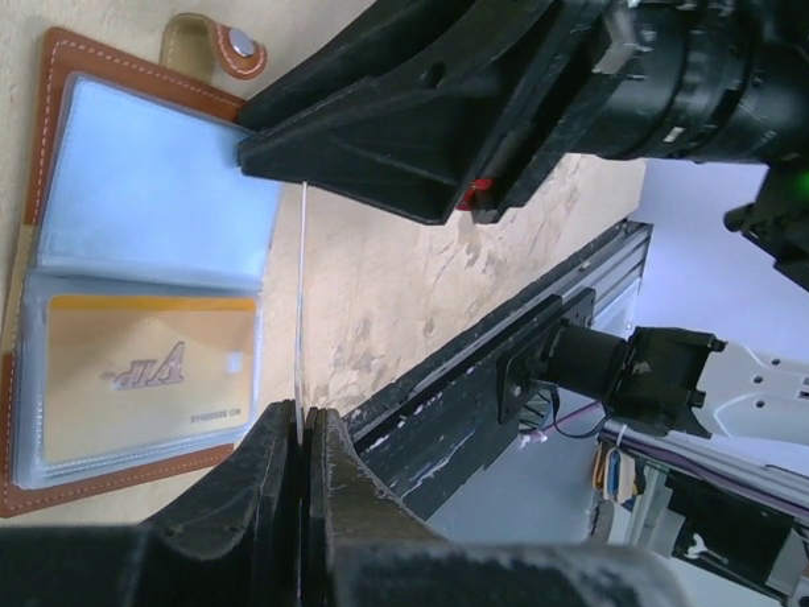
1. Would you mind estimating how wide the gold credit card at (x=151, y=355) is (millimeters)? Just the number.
54
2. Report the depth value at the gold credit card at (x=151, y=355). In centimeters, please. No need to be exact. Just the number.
20
